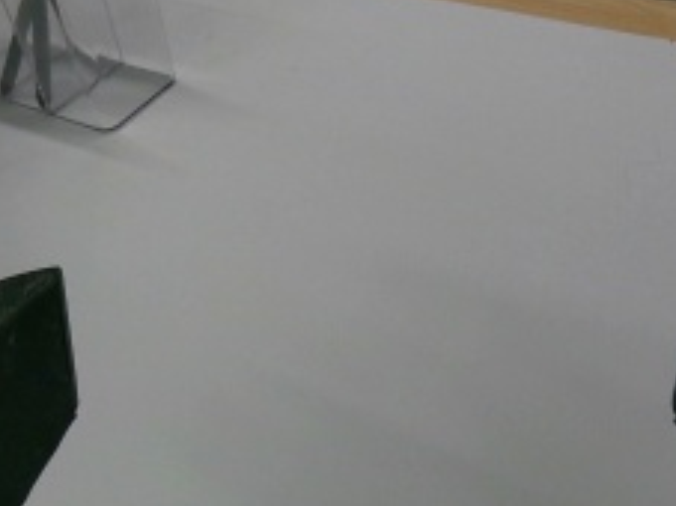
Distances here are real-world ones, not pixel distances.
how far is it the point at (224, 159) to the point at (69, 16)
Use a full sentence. Going straight from the point at (224, 159) to the point at (69, 16) covers 9.3 centimetres.
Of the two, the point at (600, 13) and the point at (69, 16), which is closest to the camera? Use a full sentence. The nearer to the camera, of the point at (600, 13) and the point at (69, 16), is the point at (69, 16).
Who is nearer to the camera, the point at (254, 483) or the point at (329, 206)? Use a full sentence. Of the point at (329, 206) and the point at (254, 483), the one nearer the lens is the point at (254, 483).
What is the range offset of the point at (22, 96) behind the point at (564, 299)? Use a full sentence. The depth gap between the point at (564, 299) and the farther point at (22, 96) is 9.8 centimetres.
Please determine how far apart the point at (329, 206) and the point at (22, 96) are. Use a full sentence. The distance of the point at (329, 206) from the point at (22, 96) is about 18.7 centimetres.
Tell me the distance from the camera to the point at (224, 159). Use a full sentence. In camera coordinates, the point at (224, 159) has a depth of 30.8 centimetres.
